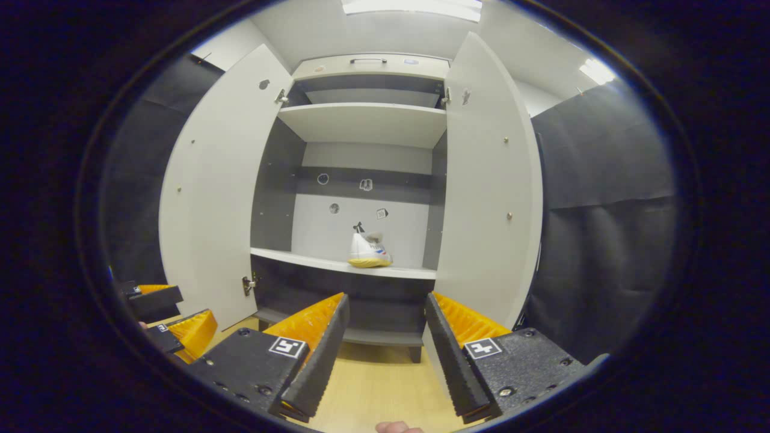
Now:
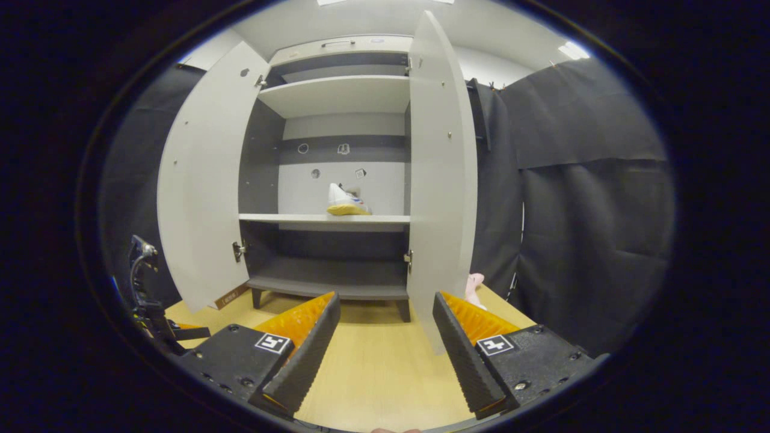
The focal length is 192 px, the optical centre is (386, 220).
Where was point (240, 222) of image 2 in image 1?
[252, 257]
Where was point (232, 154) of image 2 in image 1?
[245, 181]
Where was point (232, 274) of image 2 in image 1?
[240, 306]
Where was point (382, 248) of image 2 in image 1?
[398, 294]
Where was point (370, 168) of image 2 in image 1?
[393, 209]
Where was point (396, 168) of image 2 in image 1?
[419, 211]
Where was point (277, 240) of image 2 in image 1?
[287, 272]
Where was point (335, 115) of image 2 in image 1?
[360, 144]
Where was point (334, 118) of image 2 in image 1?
[359, 148]
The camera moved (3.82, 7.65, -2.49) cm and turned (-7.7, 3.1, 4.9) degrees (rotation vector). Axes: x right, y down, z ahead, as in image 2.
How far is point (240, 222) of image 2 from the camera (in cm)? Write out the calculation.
Same point in image 1: (252, 257)
Lens distortion: too large to triangulate
Estimated depth ≈ 42.2 cm
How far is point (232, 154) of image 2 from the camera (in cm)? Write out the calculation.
Same point in image 1: (245, 181)
Lens distortion: too large to triangulate
Estimated depth ≈ 35.7 cm
